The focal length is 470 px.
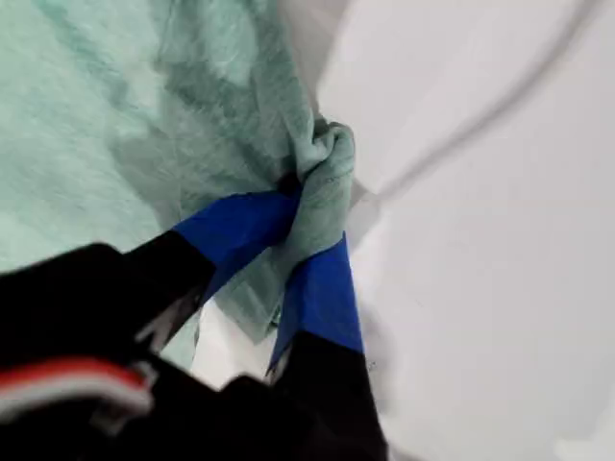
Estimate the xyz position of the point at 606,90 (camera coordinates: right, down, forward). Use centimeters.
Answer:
(9.8, -4.6, 15.5)

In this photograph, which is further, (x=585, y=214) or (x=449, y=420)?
(x=449, y=420)

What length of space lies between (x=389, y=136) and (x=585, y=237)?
87 millimetres

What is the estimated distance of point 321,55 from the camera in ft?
0.55

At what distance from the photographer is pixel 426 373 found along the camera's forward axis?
252 mm

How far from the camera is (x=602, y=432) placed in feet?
0.81

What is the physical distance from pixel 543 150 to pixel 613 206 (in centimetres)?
3.6

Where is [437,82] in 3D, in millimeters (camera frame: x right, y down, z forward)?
(46, -52, 166)

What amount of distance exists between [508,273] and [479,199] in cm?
4.0

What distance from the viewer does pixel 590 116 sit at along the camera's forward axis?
0.527ft

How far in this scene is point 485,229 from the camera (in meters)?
0.19

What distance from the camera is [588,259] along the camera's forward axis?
19.1cm

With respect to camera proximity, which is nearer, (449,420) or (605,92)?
(605,92)

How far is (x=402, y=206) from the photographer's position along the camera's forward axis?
197 mm

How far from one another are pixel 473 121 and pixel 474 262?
0.213ft

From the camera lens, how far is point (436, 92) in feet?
0.55

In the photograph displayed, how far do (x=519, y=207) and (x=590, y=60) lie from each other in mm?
57

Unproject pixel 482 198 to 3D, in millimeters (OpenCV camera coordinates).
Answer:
(70, -13, 187)

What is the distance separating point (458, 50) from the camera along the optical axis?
0.519 feet

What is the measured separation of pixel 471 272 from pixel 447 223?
28 millimetres

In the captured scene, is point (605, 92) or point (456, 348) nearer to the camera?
point (605, 92)
